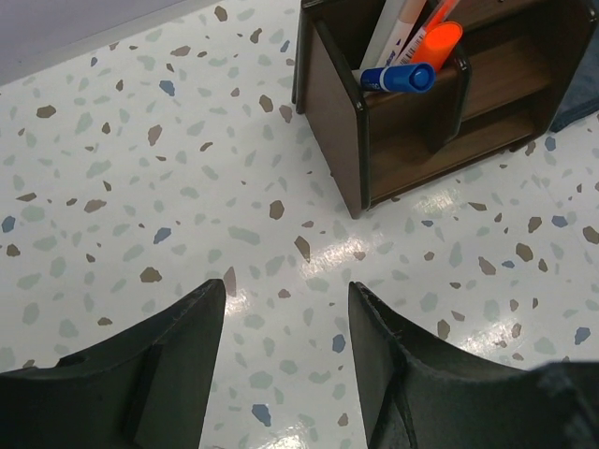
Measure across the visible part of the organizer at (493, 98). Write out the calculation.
Real size ≈ 22.6 cm
Edges: (297, 108), (557, 108)
Size in pixels = 557 − 297 = 260 px
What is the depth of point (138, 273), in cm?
33.4
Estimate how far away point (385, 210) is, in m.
0.352
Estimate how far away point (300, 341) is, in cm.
32.6
